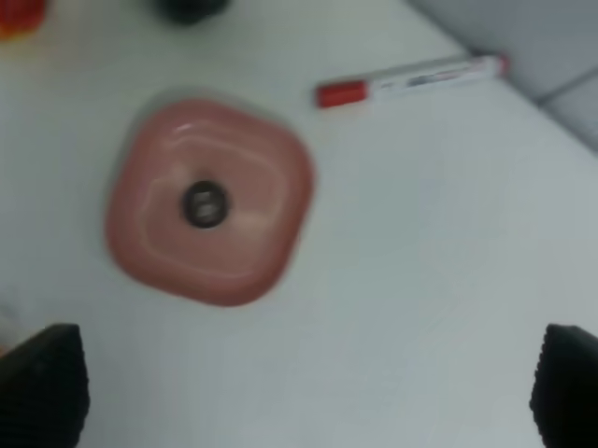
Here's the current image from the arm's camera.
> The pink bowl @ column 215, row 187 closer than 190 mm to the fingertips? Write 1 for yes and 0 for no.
0
